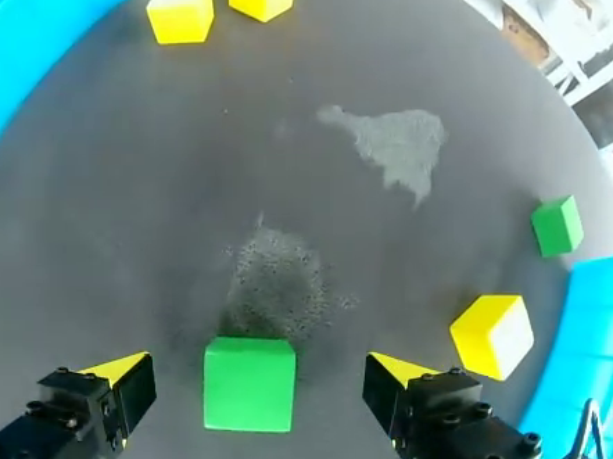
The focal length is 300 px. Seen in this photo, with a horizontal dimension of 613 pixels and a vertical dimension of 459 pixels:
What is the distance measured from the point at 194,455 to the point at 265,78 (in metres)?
0.19

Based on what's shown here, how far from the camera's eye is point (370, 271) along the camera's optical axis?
4.91 inches

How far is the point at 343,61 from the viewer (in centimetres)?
14.7

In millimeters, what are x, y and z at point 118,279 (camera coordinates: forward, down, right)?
(106, 20, -80)

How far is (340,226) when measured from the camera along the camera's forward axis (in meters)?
0.13

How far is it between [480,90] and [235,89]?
16.5cm

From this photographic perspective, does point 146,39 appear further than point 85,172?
Yes

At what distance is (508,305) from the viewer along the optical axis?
107 millimetres

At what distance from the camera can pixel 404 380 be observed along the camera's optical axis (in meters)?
0.08

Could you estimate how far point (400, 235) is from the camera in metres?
0.13

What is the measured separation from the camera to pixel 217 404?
73 mm

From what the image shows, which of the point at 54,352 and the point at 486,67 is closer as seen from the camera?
the point at 54,352

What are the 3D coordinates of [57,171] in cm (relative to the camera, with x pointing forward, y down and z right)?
(10.9, -3.4, -12.7)

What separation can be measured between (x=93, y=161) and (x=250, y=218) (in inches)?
3.38

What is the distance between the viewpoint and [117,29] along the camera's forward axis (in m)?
0.13

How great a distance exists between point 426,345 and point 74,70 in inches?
10.11
